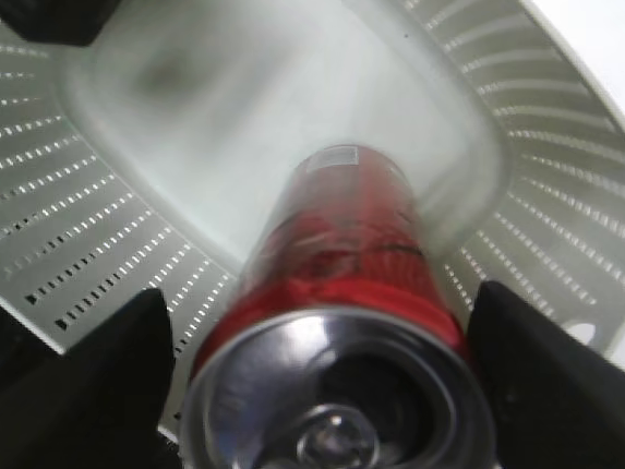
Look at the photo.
depth from camera for pixel column 391, row 89
I need it in centimetres. -> 22.6 centimeters
Please determine how far apart pixel column 276, row 88 and pixel column 391, row 89 are. I need it in centimetres. -> 4.9 centimeters
How far away from the viewer does pixel column 77, row 60 sit? I need it in centimetres. -> 22.9 centimeters
